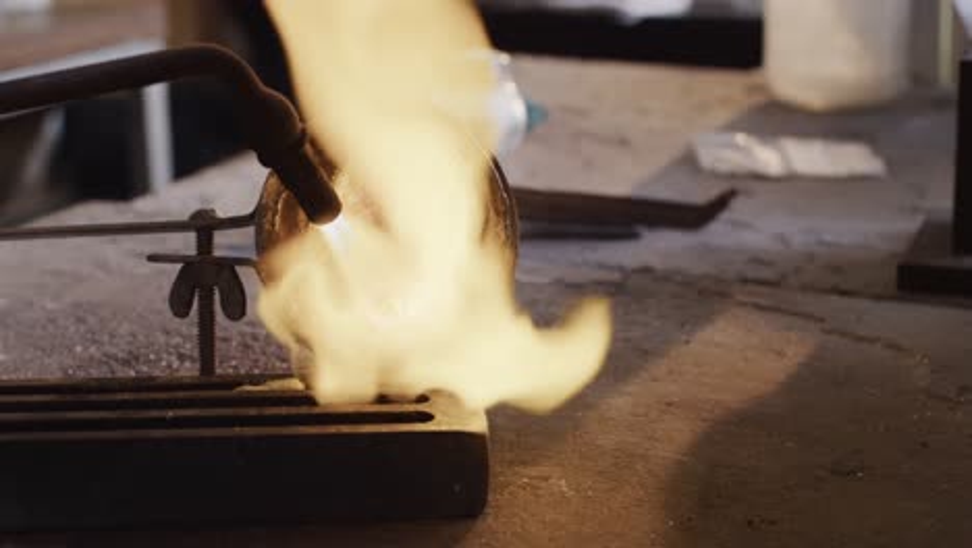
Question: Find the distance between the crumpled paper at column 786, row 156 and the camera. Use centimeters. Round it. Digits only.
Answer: 102

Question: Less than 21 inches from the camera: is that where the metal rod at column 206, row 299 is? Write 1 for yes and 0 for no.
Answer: 0

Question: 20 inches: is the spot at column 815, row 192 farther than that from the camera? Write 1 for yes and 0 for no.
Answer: 1

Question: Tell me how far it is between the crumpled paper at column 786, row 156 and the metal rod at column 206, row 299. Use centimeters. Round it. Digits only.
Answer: 39

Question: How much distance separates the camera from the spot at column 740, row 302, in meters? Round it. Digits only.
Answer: 0.83

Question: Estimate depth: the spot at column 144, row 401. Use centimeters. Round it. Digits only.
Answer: 68

